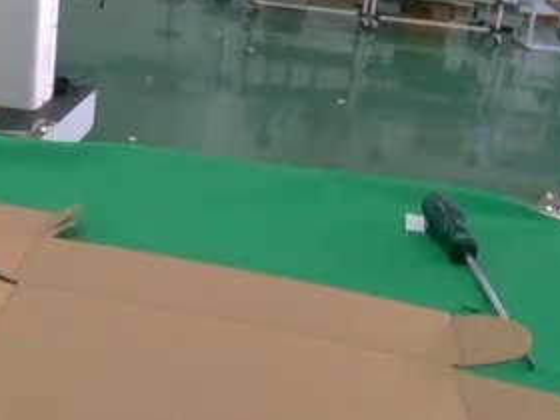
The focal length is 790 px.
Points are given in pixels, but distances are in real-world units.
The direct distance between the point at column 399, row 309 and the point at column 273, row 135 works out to 319.7 cm.
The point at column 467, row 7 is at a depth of 630.0 cm.
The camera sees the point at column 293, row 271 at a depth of 61.6 cm.
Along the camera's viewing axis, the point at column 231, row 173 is 78.0 cm out.
